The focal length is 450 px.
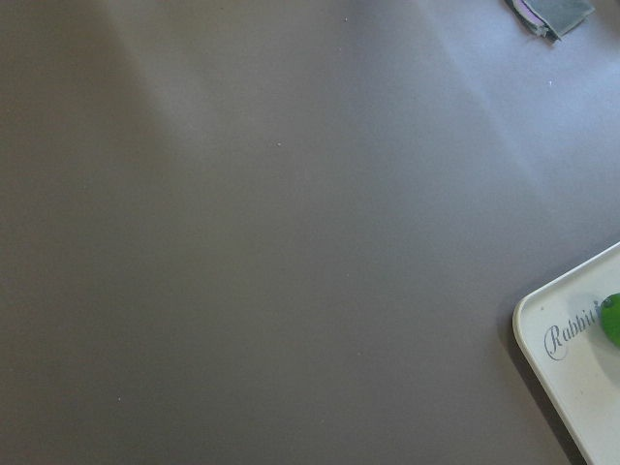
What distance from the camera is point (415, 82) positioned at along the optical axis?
0.472 m

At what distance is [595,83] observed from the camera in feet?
1.857

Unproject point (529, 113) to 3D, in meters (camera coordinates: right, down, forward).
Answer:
(0.246, -0.137, 0.507)

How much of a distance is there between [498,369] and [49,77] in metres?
0.431

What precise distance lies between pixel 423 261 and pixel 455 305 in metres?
0.046

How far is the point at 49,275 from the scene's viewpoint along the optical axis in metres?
0.299

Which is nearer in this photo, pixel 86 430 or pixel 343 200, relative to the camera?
pixel 86 430

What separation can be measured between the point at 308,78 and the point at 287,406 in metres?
0.294

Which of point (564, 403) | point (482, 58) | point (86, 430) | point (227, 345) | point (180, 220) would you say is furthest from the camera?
point (482, 58)

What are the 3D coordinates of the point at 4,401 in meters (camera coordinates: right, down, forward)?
(-0.182, 0.099, 0.266)

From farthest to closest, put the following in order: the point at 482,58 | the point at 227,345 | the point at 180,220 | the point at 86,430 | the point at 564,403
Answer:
1. the point at 482,58
2. the point at 564,403
3. the point at 180,220
4. the point at 227,345
5. the point at 86,430

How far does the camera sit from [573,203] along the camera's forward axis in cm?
47.2

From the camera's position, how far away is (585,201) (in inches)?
18.86

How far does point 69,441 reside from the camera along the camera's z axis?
0.879 ft

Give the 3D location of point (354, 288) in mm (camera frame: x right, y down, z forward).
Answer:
(35, 43, 361)

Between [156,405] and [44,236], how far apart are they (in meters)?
0.138

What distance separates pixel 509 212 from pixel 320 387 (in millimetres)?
257

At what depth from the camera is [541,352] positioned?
0.387 meters

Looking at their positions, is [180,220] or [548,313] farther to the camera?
[548,313]

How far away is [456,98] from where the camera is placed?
48.2 centimetres

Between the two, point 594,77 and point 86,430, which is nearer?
point 86,430

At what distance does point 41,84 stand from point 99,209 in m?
0.116

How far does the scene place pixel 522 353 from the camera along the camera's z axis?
383mm
